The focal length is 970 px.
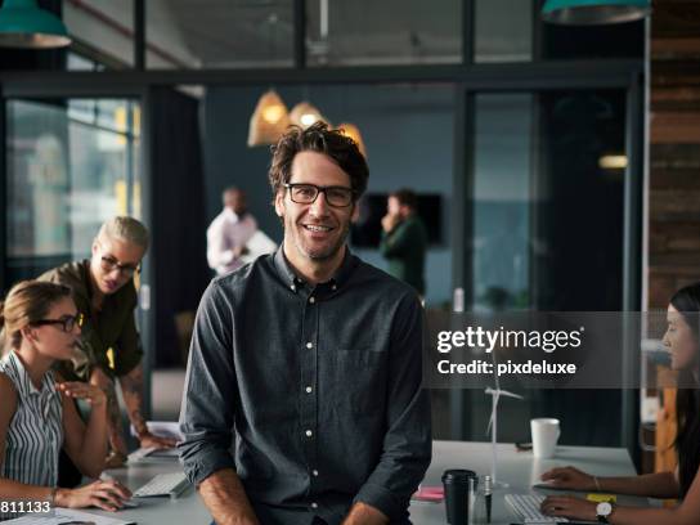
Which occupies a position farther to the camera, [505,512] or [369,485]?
[505,512]

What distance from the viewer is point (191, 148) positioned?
9877 millimetres

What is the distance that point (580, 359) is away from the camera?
5.14 metres

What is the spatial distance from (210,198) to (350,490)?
8.36 meters

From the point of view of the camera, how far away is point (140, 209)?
5572 millimetres

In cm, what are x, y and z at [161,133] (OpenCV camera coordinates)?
(-179, -123, 925)

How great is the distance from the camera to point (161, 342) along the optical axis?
8.97 m

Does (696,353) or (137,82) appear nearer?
(696,353)

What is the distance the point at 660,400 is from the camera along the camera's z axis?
15.6ft

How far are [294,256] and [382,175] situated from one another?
825 centimetres

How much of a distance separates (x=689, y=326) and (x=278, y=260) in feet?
3.88

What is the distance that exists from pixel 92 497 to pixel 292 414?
0.67 m

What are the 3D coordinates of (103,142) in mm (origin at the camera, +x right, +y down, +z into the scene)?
(-1582, -772, 6240)

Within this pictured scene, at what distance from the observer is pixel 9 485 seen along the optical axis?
2437mm

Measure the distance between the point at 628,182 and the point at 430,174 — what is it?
17.6 ft

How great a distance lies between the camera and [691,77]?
4709 millimetres

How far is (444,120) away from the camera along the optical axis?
10280 millimetres

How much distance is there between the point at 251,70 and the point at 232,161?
5067 mm

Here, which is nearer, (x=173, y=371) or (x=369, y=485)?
(x=369, y=485)

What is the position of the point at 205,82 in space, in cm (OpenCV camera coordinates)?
(-80, -99, 534)

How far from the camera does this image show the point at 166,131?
9.35 meters

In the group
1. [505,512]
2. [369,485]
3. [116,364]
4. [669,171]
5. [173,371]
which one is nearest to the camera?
[369,485]

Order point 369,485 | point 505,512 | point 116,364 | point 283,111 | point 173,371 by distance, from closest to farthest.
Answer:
point 369,485 → point 505,512 → point 116,364 → point 283,111 → point 173,371
